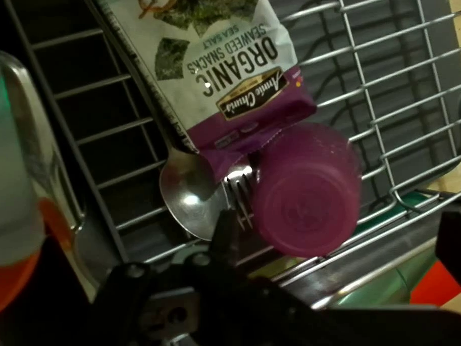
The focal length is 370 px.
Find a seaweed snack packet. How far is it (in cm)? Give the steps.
Pixel: (209, 47)
Opposite edges: (153, 93), (277, 18)
Span in pixels = √((277 − 153)² + (93 − 18)²) = 145 px
True span ≈ 8.4 cm
Distance from the camera = focal length × true span ÷ span in pixels = 370 × 8.4 ÷ 145 = 21.4 cm
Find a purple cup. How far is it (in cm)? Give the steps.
Pixel: (308, 187)
Opposite edges: (256, 186), (360, 194)
Span in pixels = √((360 − 256)² + (194 − 186)²) = 104 px
True span ≈ 5.6 cm
Distance from the camera = focal length × true span ÷ span in pixels = 370 × 5.6 ÷ 104 = 19.9 cm
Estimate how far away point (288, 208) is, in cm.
19.6
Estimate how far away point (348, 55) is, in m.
0.321
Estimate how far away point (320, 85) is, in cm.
31.6
